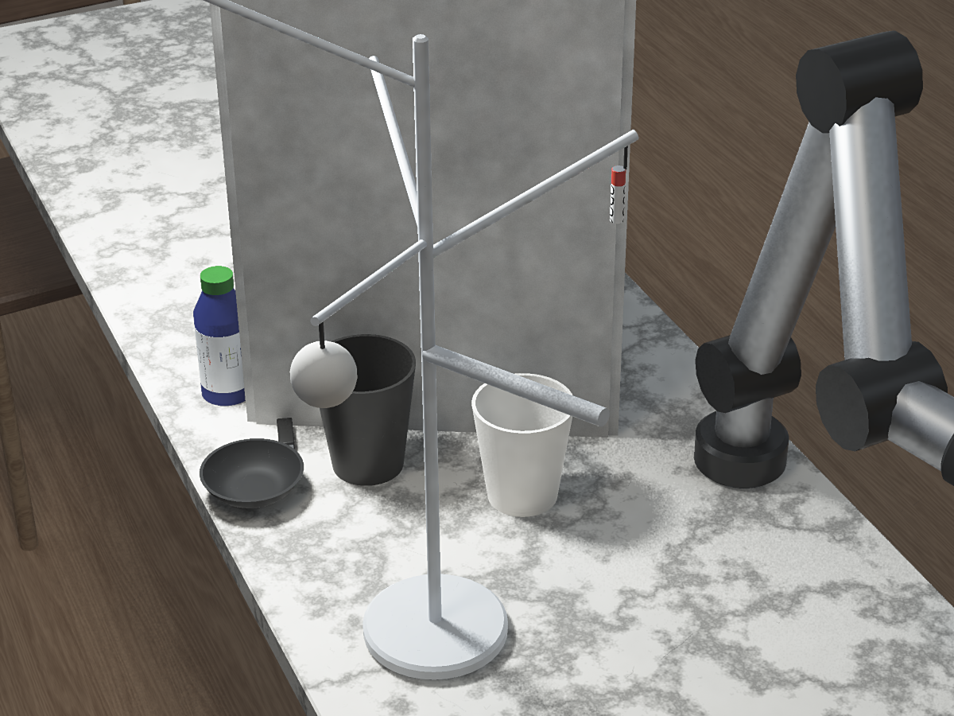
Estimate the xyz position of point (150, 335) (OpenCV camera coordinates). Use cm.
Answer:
(-32.3, -2.2, 192.4)

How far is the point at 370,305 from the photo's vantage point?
171.6cm

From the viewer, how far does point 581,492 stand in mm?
1711

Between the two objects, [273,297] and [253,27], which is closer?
[253,27]

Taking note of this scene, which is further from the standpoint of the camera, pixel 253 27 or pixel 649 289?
pixel 649 289

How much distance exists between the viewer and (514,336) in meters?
1.72

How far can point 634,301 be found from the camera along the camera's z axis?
6.461 feet

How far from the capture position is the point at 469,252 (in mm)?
1678

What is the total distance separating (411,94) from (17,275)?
137.6cm

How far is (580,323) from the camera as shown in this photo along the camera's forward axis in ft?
5.61

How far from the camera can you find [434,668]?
1.51 m

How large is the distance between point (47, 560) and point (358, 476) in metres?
1.43

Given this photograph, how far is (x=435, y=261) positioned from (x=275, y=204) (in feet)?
0.48

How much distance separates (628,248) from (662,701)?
2325 millimetres

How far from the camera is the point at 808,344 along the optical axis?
3.49 meters

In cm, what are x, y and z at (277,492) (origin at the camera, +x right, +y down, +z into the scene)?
(-17.5, 11.8, 170.8)
